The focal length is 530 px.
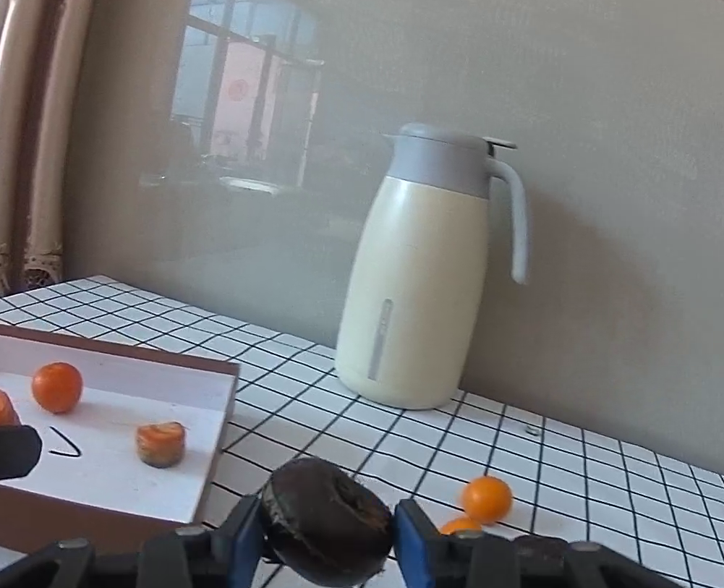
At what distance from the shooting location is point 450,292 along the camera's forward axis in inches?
19.84

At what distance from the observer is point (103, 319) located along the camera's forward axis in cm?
60.2

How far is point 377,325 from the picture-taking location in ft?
1.69

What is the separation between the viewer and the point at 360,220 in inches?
25.74

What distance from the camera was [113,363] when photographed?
42.7cm

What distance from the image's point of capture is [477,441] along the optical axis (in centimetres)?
49.1

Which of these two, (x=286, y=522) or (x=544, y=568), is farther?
(x=286, y=522)

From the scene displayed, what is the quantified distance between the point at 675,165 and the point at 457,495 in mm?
431

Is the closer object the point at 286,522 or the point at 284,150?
the point at 286,522

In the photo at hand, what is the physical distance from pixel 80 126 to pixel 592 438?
2.894ft

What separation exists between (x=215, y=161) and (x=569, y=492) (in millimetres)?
595

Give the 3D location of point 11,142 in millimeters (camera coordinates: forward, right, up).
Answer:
(681, -527, 257)

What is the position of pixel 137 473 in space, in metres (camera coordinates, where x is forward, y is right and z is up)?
(0.333, -0.154, -0.120)

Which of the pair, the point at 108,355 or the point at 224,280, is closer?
the point at 108,355

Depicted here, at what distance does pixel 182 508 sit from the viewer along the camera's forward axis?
310 mm

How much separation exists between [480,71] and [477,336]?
0.31 metres

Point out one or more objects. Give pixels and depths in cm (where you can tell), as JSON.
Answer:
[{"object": "dark round fruit", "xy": [327, 532], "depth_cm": 11.9}, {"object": "tray", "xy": [220, 413]}]

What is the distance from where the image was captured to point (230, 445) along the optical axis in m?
0.40
